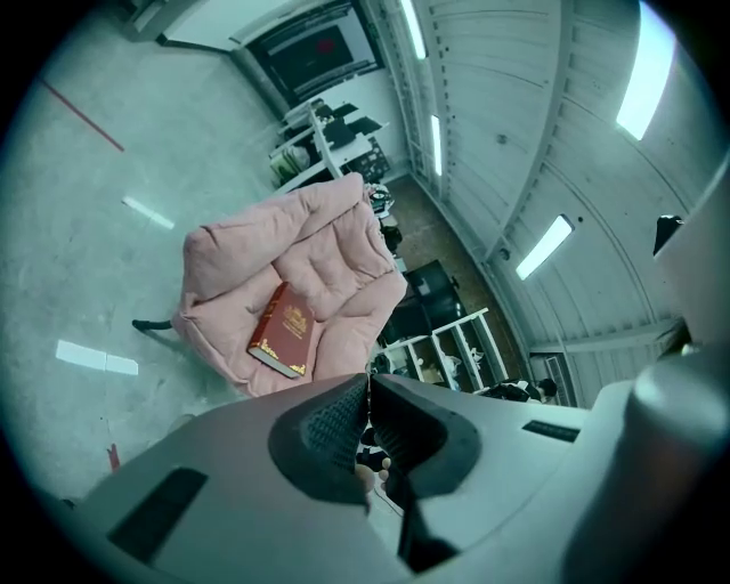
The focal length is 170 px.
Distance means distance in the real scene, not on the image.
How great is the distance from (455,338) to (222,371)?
306.6 centimetres

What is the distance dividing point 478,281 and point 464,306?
611mm

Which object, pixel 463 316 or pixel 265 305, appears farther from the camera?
pixel 463 316

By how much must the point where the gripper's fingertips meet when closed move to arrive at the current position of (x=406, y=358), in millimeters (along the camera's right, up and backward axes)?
(652, -1159, -2614)

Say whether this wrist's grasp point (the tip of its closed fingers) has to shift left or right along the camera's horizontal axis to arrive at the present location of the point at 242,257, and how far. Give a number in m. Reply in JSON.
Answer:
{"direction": "left", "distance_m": 0.244}

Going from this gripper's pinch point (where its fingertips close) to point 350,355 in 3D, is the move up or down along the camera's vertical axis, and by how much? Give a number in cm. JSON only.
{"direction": "down", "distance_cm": 17.5}

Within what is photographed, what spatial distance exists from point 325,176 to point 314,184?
0.98 m

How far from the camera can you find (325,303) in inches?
27.89

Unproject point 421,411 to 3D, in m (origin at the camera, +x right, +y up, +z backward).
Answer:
(0.024, -0.055, -0.065)

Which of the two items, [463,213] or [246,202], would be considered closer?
[246,202]

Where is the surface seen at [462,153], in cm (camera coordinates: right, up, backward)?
(170.0, 237.5, -239.6)

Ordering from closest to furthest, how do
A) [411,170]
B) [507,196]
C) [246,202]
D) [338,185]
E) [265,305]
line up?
1. [265,305]
2. [338,185]
3. [246,202]
4. [507,196]
5. [411,170]

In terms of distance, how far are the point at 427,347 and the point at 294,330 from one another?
271.2 centimetres

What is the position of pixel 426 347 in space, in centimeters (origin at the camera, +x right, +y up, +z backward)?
(99.1, -102.9, -273.5)

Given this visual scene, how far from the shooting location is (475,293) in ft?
9.87

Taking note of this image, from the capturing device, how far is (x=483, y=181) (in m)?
2.31

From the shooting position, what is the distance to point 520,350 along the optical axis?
2.40 metres

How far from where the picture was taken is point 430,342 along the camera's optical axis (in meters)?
2.75

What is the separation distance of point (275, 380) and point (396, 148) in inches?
206.00

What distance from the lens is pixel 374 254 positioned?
776 mm

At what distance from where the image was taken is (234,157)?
1089 millimetres

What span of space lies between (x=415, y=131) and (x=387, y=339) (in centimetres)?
455.8

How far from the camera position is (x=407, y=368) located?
8.516 ft

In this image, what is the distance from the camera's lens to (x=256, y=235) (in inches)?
12.39

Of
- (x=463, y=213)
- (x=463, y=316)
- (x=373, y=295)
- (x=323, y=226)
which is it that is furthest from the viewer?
(x=463, y=213)

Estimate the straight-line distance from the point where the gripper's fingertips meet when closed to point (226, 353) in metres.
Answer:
0.38
